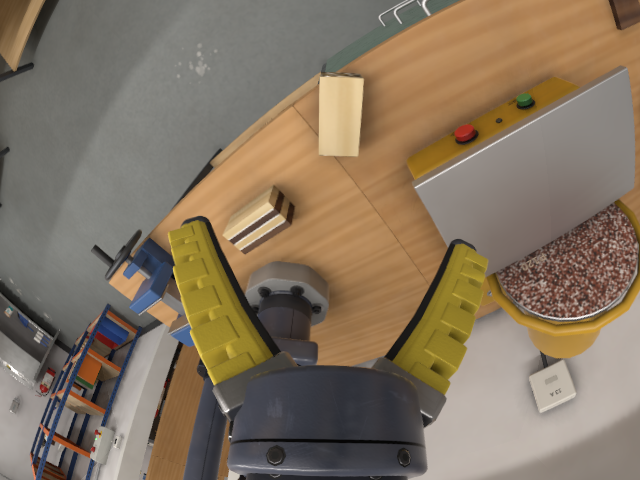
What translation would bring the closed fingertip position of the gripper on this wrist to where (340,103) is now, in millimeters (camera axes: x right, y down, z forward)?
(19, -164, 193)

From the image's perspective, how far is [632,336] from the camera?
0.341m

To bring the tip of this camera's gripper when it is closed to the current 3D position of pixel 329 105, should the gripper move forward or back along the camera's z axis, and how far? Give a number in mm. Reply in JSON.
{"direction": "forward", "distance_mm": 195}

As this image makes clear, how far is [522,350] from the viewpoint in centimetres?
52.5

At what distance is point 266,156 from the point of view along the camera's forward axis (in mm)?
404

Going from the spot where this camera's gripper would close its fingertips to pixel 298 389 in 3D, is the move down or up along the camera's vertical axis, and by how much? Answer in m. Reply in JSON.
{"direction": "down", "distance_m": 0.025}

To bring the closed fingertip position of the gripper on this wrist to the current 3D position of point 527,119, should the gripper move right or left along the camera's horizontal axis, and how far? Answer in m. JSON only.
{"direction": "right", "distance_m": 0.181}

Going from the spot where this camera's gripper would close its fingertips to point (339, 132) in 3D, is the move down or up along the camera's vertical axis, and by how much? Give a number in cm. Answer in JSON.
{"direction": "up", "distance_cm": 13.6}

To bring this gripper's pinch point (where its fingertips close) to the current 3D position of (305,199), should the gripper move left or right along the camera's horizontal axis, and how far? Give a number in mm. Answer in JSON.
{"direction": "left", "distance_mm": 27}

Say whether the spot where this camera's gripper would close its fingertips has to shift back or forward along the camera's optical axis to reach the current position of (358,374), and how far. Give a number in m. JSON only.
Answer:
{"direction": "back", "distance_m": 0.065}

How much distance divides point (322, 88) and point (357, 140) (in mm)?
78

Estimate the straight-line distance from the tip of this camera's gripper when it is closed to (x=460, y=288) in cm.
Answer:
5.4

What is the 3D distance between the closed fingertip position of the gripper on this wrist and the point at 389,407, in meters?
0.076

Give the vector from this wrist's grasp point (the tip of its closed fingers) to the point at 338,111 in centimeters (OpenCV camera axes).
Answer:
(1.7, -15.6, 20.0)

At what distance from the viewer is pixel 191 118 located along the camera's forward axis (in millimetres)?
1181

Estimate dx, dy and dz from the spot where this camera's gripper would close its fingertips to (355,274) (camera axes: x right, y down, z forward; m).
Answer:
(0.062, 0.060, 0.429)

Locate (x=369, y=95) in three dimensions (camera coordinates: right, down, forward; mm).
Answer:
(64, -186, 343)

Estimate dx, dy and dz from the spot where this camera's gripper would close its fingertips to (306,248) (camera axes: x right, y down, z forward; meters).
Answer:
(-0.028, 0.009, 0.391)

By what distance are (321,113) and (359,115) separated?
4.5cm

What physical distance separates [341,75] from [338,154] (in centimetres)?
9.9
